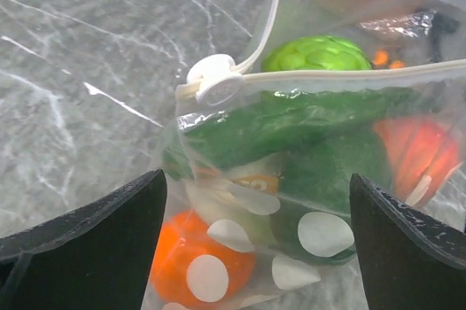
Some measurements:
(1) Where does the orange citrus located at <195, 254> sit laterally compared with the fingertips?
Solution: It's 4.3 cm to the left.
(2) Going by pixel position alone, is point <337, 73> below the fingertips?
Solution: No.
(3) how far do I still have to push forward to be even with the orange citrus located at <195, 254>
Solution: Approximately 1.3 cm.
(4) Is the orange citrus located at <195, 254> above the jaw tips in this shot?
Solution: No.
